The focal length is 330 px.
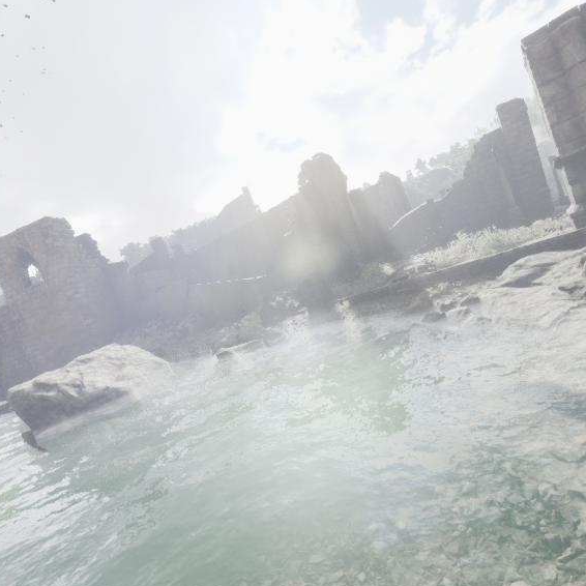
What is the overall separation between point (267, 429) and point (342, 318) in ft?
18.8

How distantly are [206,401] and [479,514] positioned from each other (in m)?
9.90

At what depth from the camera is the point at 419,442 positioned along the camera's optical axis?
19.5 ft

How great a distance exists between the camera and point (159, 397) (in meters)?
13.3

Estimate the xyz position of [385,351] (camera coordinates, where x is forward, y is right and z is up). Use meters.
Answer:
(9.51, 2.70, -1.69)

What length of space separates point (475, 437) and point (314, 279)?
10795 millimetres

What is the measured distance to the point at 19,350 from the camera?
28.6 meters

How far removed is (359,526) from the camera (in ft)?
15.8

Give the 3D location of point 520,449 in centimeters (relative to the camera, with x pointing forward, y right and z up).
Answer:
(470, 331, -228)

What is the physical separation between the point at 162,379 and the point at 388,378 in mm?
10049

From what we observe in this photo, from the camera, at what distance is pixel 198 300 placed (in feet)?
72.4

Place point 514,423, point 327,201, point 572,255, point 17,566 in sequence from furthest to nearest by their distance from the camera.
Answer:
1. point 327,201
2. point 572,255
3. point 17,566
4. point 514,423

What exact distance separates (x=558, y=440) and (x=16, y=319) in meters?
33.7

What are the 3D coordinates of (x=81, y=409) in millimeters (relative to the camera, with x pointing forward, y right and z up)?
(11074, -6898, -3800)

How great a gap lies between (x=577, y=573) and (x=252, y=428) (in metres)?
7.17

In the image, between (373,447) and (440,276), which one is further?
(440,276)

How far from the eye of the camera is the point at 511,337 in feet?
22.5

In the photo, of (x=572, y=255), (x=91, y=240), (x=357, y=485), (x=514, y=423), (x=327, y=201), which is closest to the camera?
(x=514, y=423)

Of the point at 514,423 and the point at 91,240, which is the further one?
the point at 91,240

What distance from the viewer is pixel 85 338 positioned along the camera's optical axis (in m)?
25.7

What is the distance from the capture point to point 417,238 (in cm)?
2287

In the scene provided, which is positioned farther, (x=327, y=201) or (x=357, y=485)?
(x=327, y=201)

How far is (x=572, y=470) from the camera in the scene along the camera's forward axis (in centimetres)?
397
